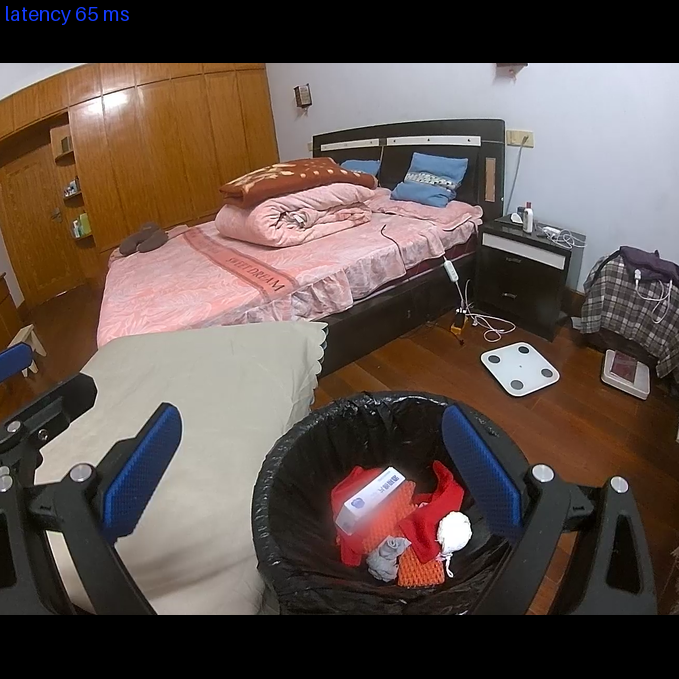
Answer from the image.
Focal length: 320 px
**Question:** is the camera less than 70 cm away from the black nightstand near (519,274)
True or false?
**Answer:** False.

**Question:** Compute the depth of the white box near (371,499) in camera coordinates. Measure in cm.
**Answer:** 38.8 cm.

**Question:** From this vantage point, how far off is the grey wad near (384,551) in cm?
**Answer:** 36.9 cm.

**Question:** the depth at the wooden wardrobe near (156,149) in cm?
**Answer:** 244.4 cm.

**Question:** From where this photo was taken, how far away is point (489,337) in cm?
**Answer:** 140.2 cm.

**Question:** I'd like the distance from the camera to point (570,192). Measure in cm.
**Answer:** 119.1 cm.

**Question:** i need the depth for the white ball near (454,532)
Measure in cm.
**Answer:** 35.4 cm.

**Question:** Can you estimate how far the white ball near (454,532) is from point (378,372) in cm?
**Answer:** 95.5 cm.

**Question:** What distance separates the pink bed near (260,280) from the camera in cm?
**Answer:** 109.6 cm.

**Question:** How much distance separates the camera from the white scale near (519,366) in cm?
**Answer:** 119.8 cm.

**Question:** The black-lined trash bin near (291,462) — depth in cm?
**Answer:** 37.7 cm.

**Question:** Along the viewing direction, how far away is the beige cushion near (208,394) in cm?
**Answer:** 52.4 cm.

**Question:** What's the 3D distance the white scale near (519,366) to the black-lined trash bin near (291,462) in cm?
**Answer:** 116.3 cm.

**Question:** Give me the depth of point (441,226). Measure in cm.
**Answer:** 145.8 cm.

